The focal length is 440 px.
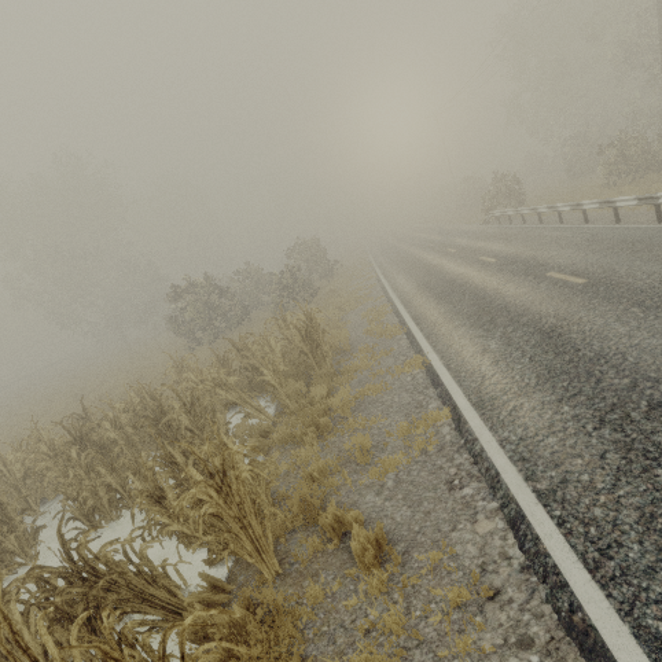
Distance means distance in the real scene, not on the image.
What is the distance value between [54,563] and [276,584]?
20.0ft

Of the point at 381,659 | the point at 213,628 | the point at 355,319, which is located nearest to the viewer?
the point at 381,659

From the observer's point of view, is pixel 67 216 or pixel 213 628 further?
pixel 67 216

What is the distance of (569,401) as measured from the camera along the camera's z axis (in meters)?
5.20

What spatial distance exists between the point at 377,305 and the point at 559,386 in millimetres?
11441

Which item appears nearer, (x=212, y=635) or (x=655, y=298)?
(x=212, y=635)

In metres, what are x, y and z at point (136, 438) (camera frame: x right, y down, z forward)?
(-4.04, 2.27, 9.62)

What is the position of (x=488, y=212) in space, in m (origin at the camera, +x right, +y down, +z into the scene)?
(10.16, -7.63, 27.48)

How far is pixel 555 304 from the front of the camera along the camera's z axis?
8423 millimetres

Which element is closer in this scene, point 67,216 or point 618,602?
point 618,602

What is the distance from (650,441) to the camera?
4.00 m

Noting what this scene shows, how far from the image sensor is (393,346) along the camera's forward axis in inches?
433

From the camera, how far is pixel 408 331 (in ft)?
37.3

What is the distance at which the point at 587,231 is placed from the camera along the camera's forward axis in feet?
45.4

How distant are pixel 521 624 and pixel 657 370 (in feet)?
11.6

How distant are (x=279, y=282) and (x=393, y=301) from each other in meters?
9.05

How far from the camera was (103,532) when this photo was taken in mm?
8916

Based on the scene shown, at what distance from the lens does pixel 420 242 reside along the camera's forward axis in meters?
30.6

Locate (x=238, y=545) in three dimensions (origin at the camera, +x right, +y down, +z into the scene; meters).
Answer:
(-0.97, 2.29, 4.77)

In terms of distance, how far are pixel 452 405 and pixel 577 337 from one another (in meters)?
2.31

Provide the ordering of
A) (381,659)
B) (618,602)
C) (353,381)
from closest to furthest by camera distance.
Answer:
(618,602), (381,659), (353,381)

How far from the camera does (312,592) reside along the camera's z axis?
4.24 m
